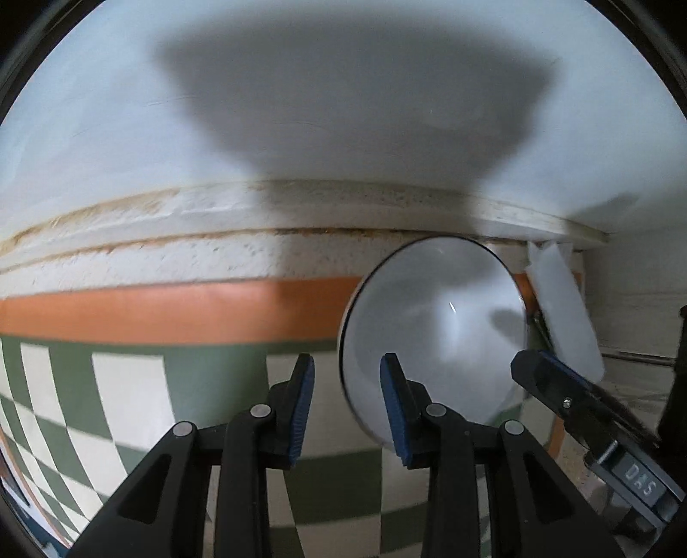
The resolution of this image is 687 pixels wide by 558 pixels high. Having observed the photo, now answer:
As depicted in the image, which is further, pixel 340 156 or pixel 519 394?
pixel 519 394

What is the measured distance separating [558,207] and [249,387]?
0.28 m

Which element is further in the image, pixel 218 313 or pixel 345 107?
pixel 218 313

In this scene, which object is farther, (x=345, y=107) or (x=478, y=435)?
(x=345, y=107)

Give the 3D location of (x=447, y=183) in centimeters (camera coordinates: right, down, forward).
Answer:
(6.4, -6.7, 14.7)

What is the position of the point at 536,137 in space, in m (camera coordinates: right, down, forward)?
(0.094, -0.076, 0.089)

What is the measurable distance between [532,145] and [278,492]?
0.926 ft

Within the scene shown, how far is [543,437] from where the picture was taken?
214 mm

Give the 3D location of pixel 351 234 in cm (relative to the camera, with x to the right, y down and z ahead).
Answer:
(0.4, -3.7, 17.3)

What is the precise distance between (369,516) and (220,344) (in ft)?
0.64

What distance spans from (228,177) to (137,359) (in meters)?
0.14

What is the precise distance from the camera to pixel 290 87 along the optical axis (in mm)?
71

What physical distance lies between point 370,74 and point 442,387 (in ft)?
0.56

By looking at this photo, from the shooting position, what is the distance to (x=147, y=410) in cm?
13.9

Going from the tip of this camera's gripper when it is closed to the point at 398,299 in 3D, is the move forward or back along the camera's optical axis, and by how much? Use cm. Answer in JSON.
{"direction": "forward", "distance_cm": 2.2}

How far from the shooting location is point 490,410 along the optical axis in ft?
0.42

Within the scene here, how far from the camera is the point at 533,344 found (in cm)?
20.6

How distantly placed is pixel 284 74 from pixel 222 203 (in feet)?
0.27

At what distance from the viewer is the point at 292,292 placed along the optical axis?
16.4 centimetres

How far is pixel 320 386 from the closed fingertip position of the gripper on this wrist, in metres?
0.05

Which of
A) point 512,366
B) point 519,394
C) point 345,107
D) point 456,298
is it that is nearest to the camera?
point 345,107

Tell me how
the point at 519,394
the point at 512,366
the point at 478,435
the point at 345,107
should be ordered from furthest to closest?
the point at 519,394
the point at 512,366
the point at 345,107
the point at 478,435

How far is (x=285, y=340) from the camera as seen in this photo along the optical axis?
16.2 centimetres

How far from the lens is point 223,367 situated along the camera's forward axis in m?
0.15

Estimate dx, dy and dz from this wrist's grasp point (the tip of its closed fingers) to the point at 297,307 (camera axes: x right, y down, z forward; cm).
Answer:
(-3.0, -2.4, 3.4)

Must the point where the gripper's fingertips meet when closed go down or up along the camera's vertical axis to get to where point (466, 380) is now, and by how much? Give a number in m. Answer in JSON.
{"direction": "down", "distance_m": 0.023}

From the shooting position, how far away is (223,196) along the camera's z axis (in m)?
0.13
